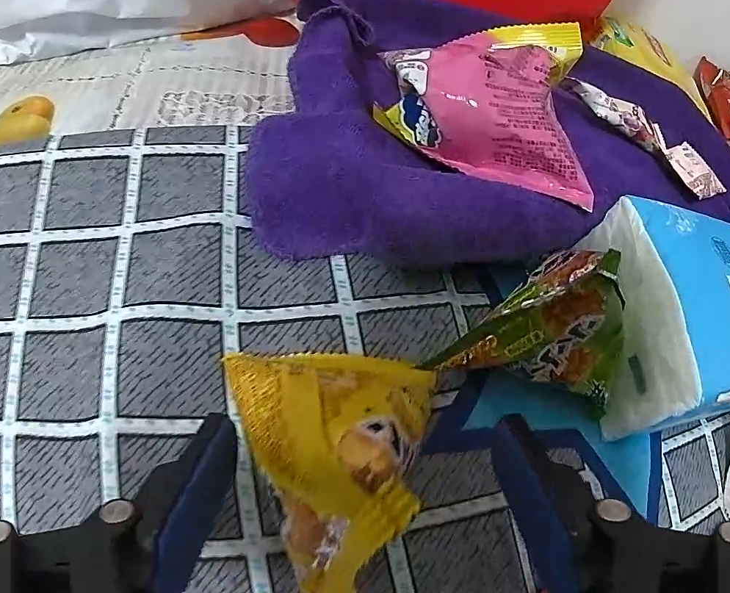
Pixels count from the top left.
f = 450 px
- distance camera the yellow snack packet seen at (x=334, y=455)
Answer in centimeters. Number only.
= 8.1
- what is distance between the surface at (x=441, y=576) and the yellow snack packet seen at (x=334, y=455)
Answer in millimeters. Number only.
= 77
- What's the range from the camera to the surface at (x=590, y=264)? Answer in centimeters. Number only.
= 11.1
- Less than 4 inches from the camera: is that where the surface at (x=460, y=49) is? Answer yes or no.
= No.
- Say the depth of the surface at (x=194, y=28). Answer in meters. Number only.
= 0.251
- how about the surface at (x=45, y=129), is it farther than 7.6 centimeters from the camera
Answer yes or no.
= Yes.
